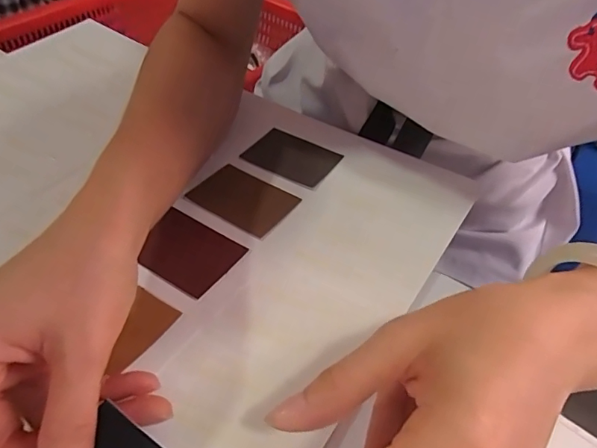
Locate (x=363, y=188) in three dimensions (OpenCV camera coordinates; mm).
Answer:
(48, -26, 352)

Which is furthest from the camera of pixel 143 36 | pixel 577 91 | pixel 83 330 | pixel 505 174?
pixel 143 36

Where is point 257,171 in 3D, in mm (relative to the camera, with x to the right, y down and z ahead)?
(-31, -40, 361)

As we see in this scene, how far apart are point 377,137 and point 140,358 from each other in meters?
0.250

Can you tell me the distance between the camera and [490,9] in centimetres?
24.0

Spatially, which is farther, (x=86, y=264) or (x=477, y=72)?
(x=477, y=72)

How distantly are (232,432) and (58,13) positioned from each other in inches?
29.05

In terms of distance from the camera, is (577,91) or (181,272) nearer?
(577,91)

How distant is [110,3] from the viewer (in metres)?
0.780

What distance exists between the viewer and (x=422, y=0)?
259 millimetres

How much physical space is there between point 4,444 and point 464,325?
7.25 inches

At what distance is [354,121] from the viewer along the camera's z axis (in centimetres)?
40.3

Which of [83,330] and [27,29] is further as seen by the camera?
[27,29]

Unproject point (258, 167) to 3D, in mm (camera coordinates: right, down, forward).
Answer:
(-30, -43, 364)

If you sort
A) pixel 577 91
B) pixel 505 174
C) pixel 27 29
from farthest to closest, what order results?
pixel 27 29 → pixel 505 174 → pixel 577 91

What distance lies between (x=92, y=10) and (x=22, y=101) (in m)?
0.436

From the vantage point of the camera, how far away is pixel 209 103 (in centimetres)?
32.5

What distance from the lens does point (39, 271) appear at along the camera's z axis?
19.4 centimetres

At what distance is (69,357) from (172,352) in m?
0.070

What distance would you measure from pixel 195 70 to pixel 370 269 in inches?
7.05

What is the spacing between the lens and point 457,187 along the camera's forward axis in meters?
0.345

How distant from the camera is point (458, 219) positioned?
0.321 metres

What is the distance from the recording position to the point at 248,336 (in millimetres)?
260
